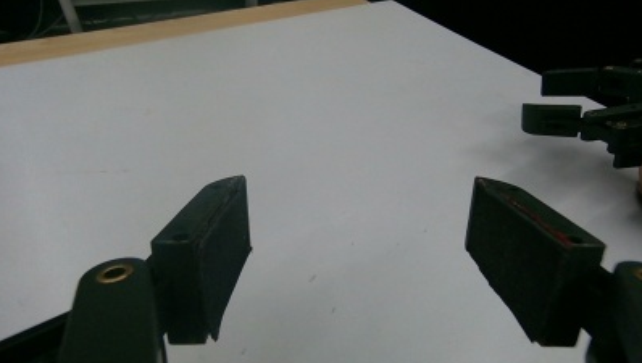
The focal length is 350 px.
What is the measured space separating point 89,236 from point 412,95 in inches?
11.84

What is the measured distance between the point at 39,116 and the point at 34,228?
4.51 inches

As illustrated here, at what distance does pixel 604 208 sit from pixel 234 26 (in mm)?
446

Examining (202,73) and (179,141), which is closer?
(179,141)

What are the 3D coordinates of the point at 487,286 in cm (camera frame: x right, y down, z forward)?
(10.3, 6.5, 21.3)

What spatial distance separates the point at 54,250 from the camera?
0.200 metres

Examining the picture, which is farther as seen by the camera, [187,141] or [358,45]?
[358,45]

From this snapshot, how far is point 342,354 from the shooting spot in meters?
0.178

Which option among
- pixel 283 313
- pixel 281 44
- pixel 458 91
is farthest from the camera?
pixel 281 44

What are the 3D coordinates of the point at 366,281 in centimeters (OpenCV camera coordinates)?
(2.7, 6.0, 20.8)

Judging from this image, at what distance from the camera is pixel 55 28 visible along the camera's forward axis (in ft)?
4.848

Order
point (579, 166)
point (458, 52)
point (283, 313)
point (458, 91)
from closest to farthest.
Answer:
1. point (283, 313)
2. point (579, 166)
3. point (458, 91)
4. point (458, 52)

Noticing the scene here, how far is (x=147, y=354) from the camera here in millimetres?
48

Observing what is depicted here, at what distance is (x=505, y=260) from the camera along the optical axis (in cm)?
8.3

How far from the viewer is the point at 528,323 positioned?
0.076m

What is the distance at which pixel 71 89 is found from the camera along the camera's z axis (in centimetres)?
30.4

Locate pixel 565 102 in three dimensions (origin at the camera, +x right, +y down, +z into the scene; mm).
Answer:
(261, -85, 367)

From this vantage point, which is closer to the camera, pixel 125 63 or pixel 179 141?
pixel 179 141

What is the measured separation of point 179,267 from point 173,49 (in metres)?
0.364

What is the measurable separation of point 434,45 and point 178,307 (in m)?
0.463

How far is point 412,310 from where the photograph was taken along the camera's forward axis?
0.650ft

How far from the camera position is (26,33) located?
1.438 meters

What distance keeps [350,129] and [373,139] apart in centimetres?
2.2
